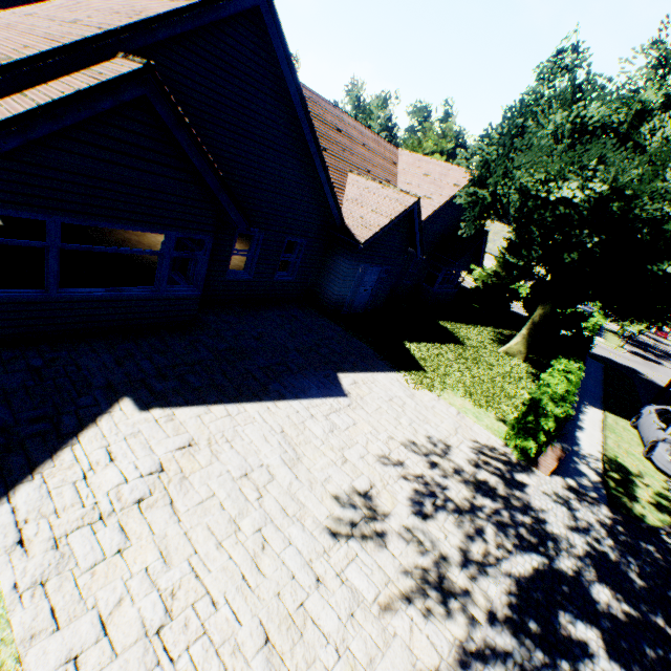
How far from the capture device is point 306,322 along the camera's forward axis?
12.3m

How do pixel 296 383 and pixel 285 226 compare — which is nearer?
pixel 296 383

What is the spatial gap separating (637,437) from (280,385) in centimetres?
1506

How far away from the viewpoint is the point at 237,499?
5.29m

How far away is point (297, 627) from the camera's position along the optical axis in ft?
13.5

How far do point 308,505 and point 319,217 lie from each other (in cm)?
972

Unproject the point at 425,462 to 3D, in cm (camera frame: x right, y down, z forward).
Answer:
(206, 292, 770)

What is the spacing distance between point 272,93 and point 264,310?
6.33 metres

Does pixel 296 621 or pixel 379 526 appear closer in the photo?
pixel 296 621

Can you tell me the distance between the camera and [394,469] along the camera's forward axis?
23.5 ft

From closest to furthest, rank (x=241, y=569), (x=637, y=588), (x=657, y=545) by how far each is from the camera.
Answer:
(x=241, y=569) → (x=637, y=588) → (x=657, y=545)

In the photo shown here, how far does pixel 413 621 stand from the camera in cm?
464

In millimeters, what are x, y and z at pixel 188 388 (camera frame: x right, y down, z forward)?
(-3111, 1118, 7086)

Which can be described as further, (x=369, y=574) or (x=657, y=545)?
(x=657, y=545)

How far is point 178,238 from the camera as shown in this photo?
895 centimetres

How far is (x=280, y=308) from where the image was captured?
12570mm

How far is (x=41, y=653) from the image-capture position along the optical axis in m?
3.21

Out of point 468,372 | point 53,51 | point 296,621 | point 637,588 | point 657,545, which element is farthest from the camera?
point 468,372

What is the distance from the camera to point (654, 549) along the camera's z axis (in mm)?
7805

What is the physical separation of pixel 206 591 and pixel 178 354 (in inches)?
204

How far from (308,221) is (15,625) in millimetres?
11293

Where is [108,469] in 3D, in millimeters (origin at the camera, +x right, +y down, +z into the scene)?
(-3372, 1986, 4984)

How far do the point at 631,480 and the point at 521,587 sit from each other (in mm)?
7474
